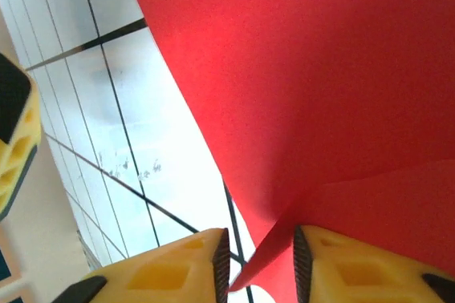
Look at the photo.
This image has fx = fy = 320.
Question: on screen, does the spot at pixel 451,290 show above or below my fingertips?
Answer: below

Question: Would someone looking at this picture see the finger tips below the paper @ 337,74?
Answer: yes

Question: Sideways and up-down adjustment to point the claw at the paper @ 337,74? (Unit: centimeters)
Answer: 1.6 right / 5.1 up

